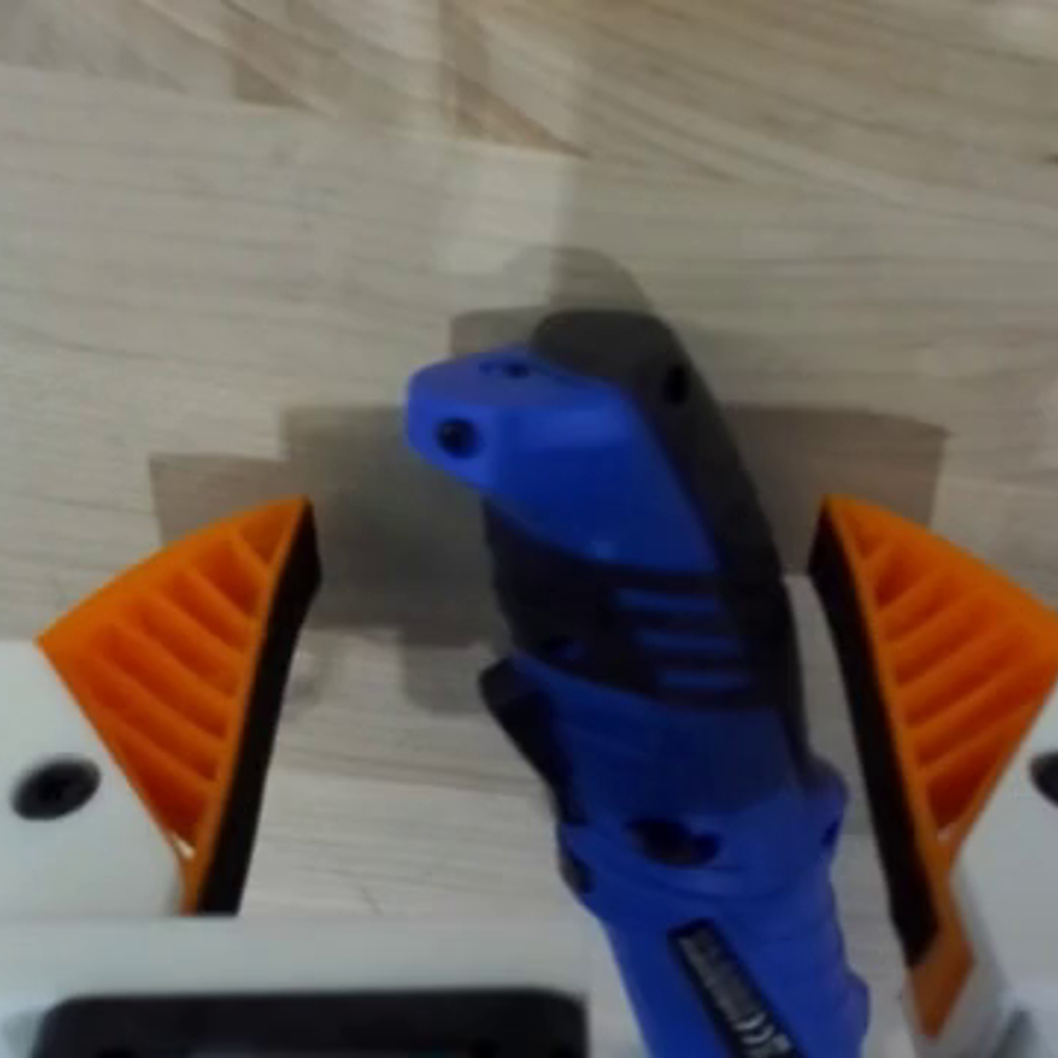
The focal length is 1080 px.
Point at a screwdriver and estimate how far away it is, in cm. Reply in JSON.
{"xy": [659, 739], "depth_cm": 18.3}
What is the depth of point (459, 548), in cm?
20.8
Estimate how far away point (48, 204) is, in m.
0.178
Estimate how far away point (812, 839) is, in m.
0.207
